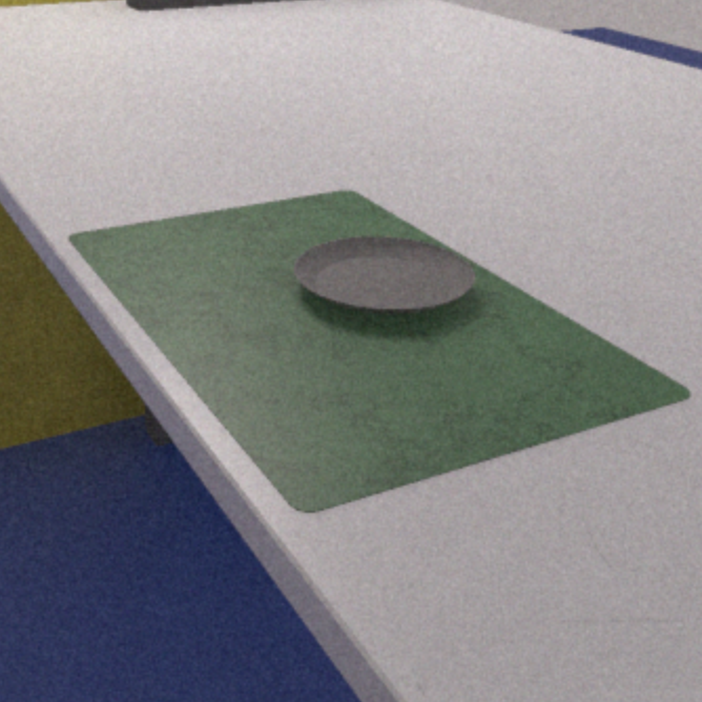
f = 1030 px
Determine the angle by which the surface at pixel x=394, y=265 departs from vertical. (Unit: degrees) 88
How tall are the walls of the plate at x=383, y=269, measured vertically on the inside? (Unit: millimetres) 11
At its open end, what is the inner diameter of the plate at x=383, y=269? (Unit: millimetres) 130
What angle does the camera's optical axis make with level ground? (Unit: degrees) 28
